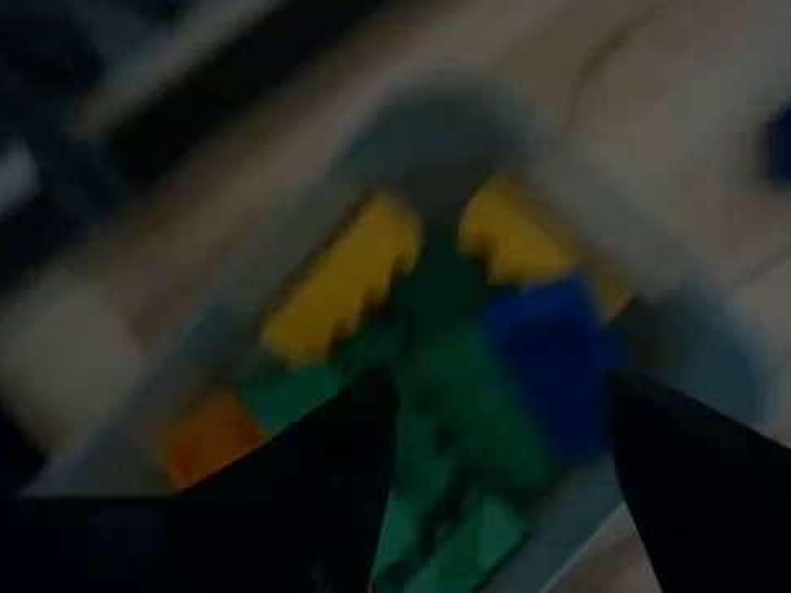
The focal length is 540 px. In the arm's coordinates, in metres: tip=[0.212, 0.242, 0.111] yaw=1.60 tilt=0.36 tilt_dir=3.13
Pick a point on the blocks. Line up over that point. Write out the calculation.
Blocks: pixel (473, 330)
Spot straight below the gripper: (487, 359)
Gap right in the picture: about -0.005 m
Gap up in the picture: about 0.010 m
Picture right, in the arm's axes = (cos(yaw), sin(yaw)) = (cos(1.60), sin(1.60)) = (-0.029, 1.000)
Picture up, in the arm's axes = (-sin(yaw), cos(yaw)) = (-1.000, -0.029)
Move = gap right * picture right + gap up * picture up = -0.005 * (-0.029, 1.000) + 0.010 * (-1.000, -0.029) = (-0.010, -0.005) m
Goal = tip + move = (0.212, 0.242) + (-0.010, -0.005) = (0.202, 0.237) m
Length of the move = sqrt((-0.010)^2 + (-0.005)^2) = 0.011 m
Lined up before moving (within 0.02 m)? 0.011 < 0.02, so yes
